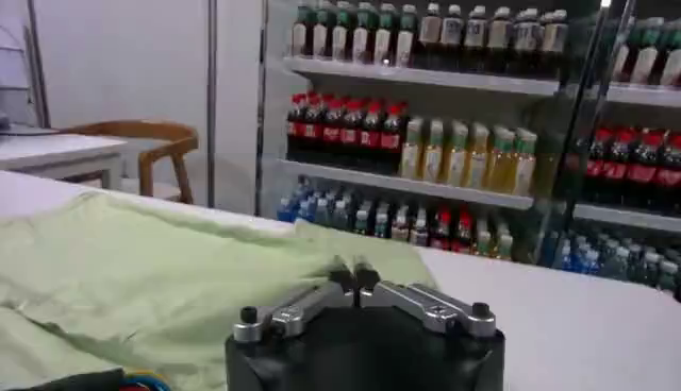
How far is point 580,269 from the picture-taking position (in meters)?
1.14

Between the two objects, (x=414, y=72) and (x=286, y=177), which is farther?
(x=286, y=177)

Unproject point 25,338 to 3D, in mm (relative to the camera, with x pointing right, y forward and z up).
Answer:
(-247, 270, -105)

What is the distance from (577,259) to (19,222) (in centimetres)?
139.5

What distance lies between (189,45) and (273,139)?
1.02 m

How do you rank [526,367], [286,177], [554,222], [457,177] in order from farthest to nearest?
[286,177]
[457,177]
[554,222]
[526,367]

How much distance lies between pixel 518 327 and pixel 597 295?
15.4 centimetres

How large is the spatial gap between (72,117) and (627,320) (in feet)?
9.26

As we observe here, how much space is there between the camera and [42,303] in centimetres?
31.0

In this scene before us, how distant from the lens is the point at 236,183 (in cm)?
203.9

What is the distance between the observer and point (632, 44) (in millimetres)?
1005

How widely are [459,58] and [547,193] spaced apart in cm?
50.7

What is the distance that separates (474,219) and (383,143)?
45.0 centimetres

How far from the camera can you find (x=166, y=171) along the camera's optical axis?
2114 millimetres

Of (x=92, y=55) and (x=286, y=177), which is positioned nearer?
(x=286, y=177)

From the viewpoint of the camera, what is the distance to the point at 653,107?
1251 mm

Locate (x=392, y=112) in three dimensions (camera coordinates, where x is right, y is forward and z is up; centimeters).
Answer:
(16.3, 120.6, 30.8)

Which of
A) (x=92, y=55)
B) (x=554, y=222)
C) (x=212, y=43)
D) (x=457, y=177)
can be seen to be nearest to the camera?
(x=554, y=222)

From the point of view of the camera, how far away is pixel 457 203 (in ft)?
4.40

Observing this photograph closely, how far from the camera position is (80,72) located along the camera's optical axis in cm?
211.2

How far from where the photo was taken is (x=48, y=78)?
2.17m

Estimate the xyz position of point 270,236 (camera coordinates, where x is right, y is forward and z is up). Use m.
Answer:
(-0.101, 0.485, -0.047)

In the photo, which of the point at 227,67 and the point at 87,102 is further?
the point at 87,102
